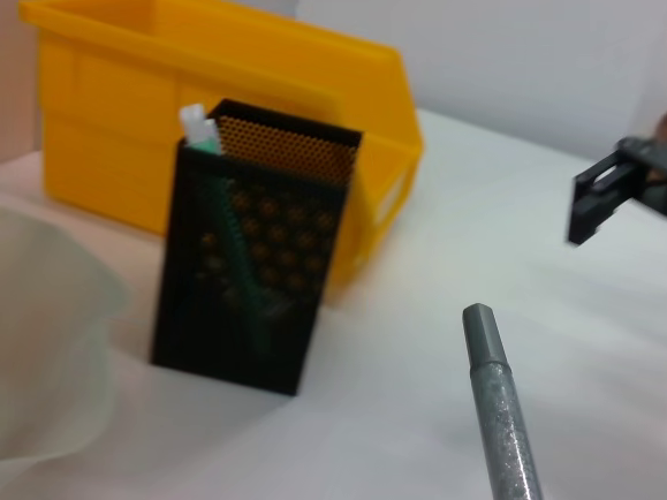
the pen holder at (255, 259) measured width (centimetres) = 7
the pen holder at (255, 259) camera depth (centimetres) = 30
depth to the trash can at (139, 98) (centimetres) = 39
